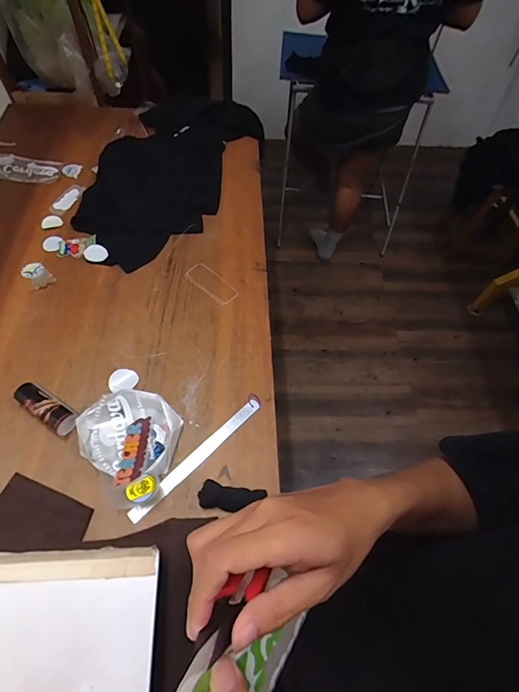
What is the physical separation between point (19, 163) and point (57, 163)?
115mm

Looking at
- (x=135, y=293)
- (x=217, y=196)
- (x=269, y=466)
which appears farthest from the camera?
(x=217, y=196)

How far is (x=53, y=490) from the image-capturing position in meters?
0.745

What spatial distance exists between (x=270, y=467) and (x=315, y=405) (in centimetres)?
95.5

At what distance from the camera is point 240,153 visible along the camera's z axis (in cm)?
129.9

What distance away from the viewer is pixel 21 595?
50.8 centimetres

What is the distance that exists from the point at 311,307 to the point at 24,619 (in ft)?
5.290

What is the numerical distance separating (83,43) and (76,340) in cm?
105.4

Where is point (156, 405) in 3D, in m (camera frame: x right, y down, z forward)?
(-0.216, 0.124, 0.806)

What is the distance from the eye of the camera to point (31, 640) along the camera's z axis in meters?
0.486

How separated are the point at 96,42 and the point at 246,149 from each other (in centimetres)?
60.2

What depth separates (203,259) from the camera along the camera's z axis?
1062 mm

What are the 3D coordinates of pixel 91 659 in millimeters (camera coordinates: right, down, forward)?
(-211, 394, 485)

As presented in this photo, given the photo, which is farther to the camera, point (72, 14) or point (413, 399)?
point (413, 399)

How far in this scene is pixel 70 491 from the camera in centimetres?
74.4

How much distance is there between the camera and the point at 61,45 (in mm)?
1238

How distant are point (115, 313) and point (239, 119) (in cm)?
87.2

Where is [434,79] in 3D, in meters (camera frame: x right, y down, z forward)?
(0.707, -1.075, 1.553)

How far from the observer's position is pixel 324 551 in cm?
22.3

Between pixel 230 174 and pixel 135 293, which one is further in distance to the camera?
pixel 230 174

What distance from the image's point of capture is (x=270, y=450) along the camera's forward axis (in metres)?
0.808

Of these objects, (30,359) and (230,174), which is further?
(230,174)

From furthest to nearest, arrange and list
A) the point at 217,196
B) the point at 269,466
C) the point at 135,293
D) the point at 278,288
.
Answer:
the point at 278,288
the point at 217,196
the point at 135,293
the point at 269,466
